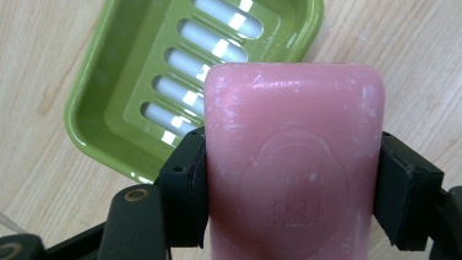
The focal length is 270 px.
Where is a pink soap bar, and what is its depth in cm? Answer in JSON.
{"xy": [294, 113], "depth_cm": 7.2}
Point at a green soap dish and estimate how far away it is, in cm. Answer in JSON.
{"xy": [164, 36], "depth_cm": 14.8}
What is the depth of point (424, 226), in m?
0.072
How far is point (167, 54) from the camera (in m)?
0.151
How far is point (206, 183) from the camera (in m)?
0.082
